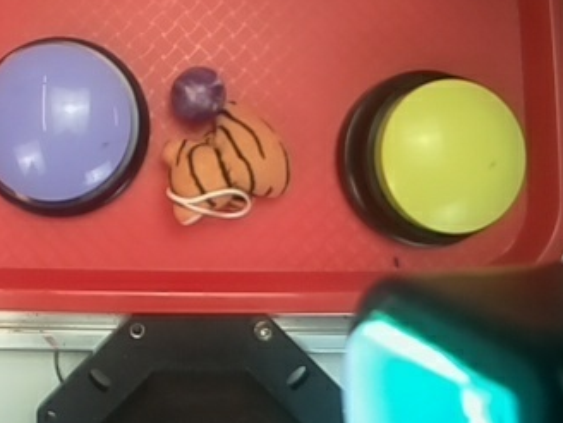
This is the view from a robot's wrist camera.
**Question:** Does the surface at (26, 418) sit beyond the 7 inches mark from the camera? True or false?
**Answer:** True

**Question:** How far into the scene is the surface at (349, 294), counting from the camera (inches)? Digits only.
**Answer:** 11.4

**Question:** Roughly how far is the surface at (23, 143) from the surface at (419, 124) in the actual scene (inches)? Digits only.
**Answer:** 6.9

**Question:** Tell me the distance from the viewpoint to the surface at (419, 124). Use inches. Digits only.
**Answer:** 10.6

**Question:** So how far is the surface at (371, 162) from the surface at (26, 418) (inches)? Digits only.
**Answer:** 8.2

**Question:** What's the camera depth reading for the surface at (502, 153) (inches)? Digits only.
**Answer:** 11.0

